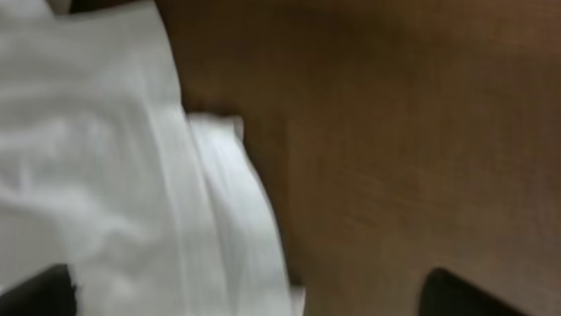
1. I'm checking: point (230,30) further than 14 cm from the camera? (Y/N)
Y
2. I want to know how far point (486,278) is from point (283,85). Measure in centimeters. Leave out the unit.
11.9
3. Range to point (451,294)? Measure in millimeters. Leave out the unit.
86
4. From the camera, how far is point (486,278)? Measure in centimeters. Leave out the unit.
17.3
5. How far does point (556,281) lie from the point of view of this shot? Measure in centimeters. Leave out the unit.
16.7
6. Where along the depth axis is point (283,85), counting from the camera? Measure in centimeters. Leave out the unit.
18.8
